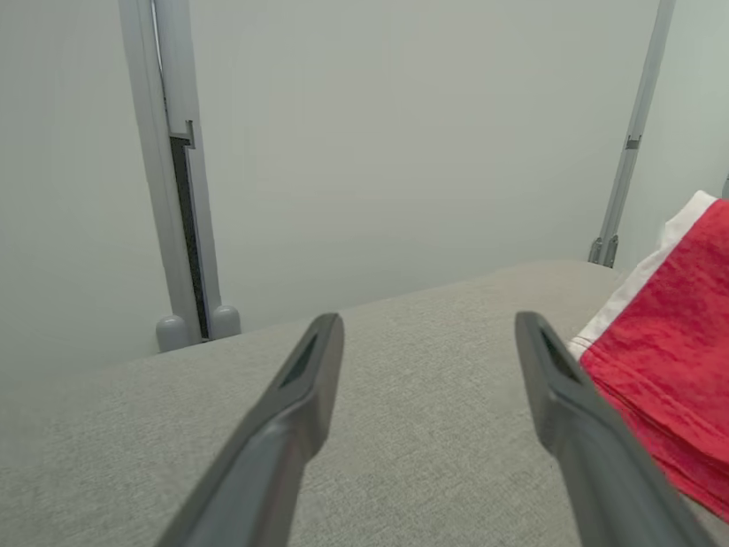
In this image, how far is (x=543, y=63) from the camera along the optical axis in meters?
0.810

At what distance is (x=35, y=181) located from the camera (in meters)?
0.538

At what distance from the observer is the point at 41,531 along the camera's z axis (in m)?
0.206

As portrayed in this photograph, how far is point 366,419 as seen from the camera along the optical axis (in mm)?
267

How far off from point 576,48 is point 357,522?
3.136ft

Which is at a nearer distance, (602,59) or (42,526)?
(42,526)

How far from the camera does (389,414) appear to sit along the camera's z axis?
0.271 m

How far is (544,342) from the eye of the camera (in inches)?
3.46

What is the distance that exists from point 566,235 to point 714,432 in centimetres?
90.4

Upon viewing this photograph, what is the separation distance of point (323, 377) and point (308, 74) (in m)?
0.622

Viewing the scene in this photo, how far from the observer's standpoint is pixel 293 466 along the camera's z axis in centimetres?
7.1

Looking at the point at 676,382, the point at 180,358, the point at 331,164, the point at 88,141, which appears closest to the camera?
the point at 676,382

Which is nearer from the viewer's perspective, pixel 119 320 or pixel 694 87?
pixel 119 320

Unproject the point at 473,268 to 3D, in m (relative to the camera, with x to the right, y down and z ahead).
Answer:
(0.236, -0.011, 0.925)

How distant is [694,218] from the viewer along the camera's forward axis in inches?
9.71

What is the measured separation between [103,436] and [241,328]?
0.462m

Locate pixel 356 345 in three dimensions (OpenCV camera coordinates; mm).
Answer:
(-6, 59, 356)

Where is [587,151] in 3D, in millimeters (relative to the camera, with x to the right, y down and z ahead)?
(520, -290, 966)

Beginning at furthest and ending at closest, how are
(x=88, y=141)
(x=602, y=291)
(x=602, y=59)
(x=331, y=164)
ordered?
(x=602, y=59) → (x=331, y=164) → (x=88, y=141) → (x=602, y=291)

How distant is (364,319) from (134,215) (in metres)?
0.359

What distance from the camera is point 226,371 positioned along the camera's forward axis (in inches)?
13.00

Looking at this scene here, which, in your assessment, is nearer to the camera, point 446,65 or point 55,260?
point 55,260

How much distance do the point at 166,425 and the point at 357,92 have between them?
54.6 centimetres
